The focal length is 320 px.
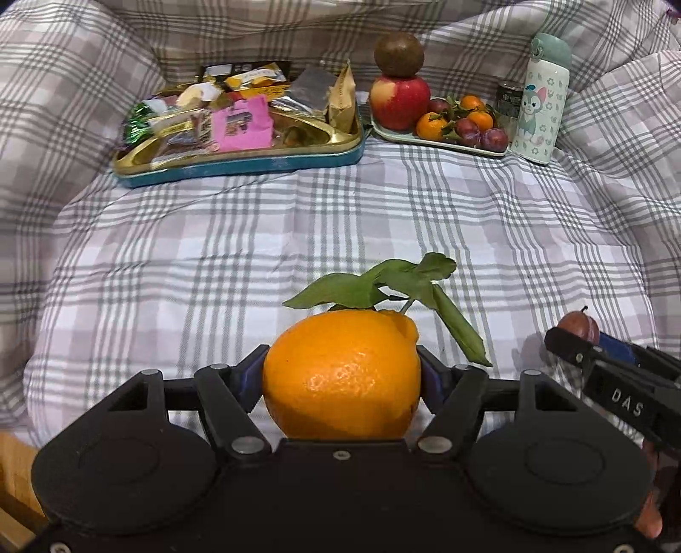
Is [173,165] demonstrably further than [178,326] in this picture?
Yes

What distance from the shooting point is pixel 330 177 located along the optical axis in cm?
30.6

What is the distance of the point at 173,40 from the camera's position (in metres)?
0.31

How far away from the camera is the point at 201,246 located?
260mm

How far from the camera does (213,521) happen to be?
0.124 feet

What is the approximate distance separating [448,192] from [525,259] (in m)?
0.10

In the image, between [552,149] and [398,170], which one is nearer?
[398,170]

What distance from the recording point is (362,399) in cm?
10.3

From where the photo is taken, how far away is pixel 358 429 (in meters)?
0.10

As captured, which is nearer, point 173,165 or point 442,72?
point 173,165

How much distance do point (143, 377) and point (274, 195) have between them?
23.7cm

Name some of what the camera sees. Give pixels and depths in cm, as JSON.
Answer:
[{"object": "plaid cloth", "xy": [298, 221], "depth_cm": 28.0}]

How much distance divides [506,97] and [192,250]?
1.500 ft

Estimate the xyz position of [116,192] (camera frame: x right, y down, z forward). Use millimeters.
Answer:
(-263, -99, 290)

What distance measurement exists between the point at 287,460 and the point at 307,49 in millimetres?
488

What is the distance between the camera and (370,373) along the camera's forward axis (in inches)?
4.18

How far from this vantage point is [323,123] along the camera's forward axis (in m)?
0.31

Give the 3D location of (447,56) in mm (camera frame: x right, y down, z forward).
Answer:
(145, -309, 350)
